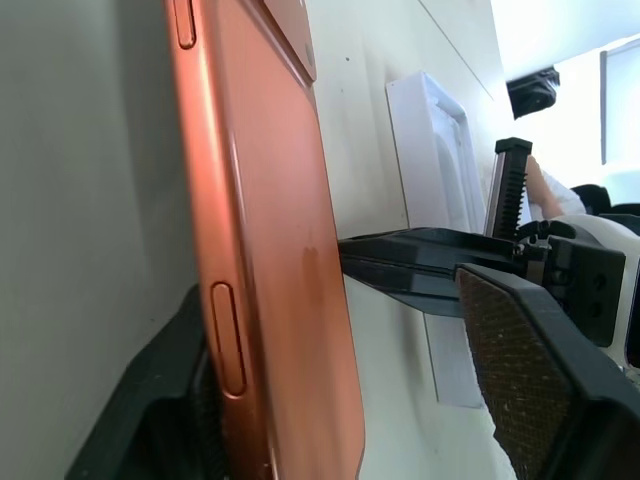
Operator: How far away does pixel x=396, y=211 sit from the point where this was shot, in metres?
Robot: 0.205
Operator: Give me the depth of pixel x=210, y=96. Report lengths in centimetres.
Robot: 6.3
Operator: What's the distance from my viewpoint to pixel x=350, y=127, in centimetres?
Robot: 17.6
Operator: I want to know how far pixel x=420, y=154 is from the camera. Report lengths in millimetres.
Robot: 211
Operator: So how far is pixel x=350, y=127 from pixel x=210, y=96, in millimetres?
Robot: 121
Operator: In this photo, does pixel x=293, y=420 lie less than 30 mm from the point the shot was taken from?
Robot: Nope.
